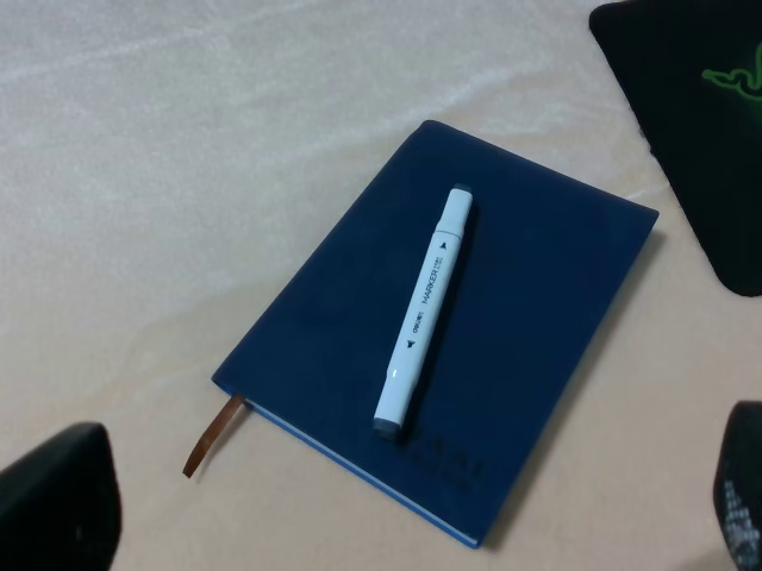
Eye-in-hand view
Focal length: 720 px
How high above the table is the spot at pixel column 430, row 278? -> Approximately 2.4 cm
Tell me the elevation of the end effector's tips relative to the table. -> Approximately 21.6 cm
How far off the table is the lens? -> Approximately 33.8 cm
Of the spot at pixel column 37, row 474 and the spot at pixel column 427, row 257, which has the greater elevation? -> The spot at pixel column 37, row 474
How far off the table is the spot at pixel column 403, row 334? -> Approximately 2.1 cm
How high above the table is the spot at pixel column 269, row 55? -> Approximately 0.0 cm
